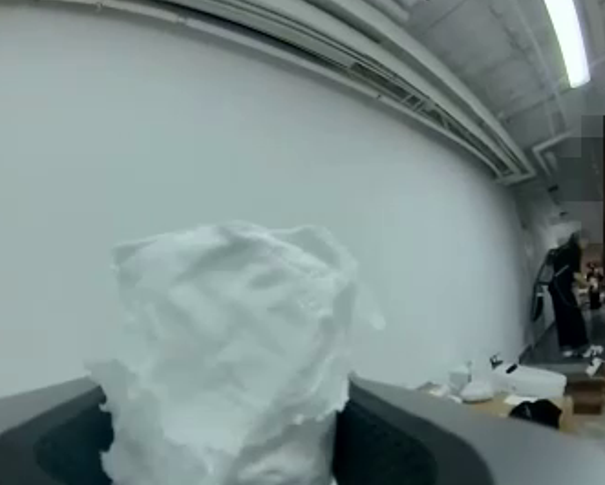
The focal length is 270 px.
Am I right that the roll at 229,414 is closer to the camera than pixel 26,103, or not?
yes
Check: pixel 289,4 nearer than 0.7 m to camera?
no
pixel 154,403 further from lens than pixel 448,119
no
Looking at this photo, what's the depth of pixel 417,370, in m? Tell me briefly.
Pixel 417,370 sits 1.57 m from the camera.
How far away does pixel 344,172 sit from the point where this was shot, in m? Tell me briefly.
The distance from the camera to pixel 344,172 is 1.51 m.
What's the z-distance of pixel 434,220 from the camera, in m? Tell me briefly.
The range from the camera to pixel 434,220 is 2.02 m.
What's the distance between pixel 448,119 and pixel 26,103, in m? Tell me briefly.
The vector from pixel 448,119 to pixel 26,103 has a length of 2.88 m.
